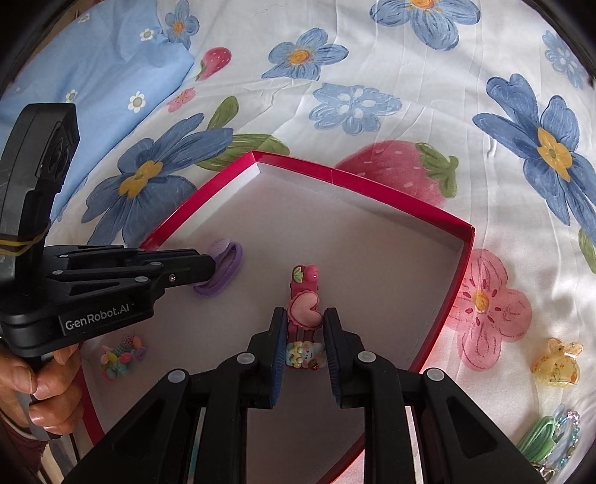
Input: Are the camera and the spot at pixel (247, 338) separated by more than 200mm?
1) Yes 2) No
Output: 2) No
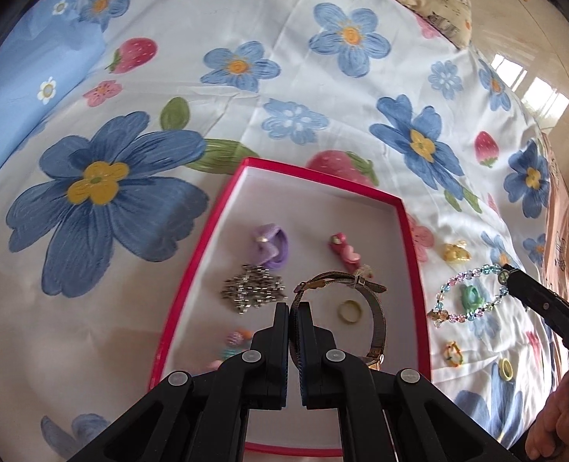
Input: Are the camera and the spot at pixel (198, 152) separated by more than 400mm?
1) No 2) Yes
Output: 1) No
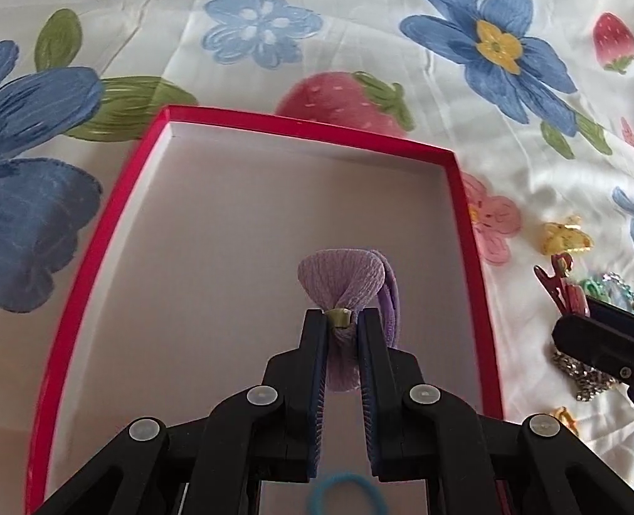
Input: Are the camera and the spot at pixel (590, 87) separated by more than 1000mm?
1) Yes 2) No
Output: 2) No
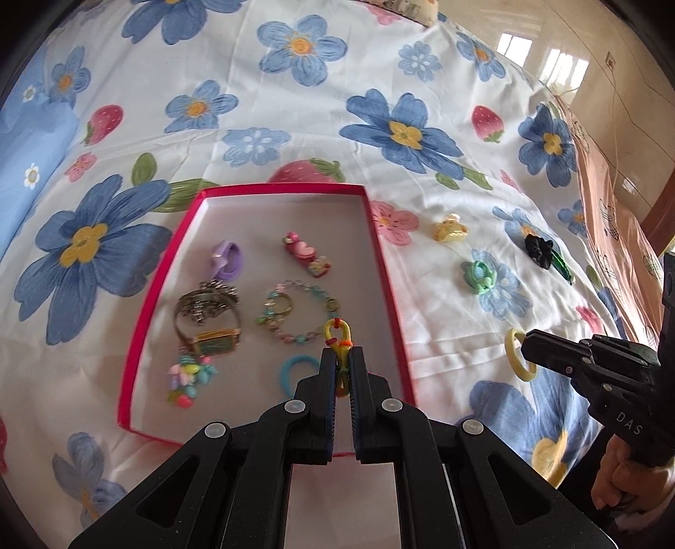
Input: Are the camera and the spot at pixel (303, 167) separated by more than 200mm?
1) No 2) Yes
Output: 2) Yes
